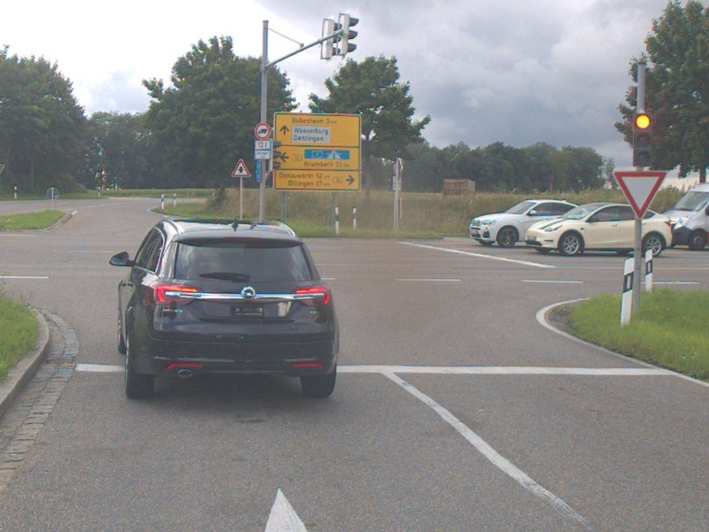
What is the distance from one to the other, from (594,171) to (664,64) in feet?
126

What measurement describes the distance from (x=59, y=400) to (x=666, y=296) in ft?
47.7

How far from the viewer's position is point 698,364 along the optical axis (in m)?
11.7

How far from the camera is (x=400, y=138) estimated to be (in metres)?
57.5

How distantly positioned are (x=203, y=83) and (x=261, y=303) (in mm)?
64725

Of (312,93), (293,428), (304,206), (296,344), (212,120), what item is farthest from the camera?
(212,120)

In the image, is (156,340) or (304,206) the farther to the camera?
(304,206)

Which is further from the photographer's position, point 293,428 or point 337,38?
point 337,38

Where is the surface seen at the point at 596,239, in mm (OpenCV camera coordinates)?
(7592, -803, 34395)

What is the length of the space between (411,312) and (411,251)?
15.6 metres

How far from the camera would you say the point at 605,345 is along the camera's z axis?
13.8 meters

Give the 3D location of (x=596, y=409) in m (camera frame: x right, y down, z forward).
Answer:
(2.01, 1.13, 9.18)

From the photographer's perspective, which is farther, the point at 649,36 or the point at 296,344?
the point at 649,36

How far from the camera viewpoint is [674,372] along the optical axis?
460 inches

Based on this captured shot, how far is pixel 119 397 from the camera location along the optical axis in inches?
354

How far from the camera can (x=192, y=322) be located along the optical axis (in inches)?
325

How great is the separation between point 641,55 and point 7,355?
48074mm

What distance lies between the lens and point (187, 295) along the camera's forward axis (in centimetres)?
816

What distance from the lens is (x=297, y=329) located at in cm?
838

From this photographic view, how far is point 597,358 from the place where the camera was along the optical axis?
12.7 m

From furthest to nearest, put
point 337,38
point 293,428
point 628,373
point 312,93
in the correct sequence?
point 312,93 → point 337,38 → point 628,373 → point 293,428

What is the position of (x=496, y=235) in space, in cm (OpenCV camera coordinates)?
(492, -101, 3767)

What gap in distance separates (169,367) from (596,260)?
80.9ft
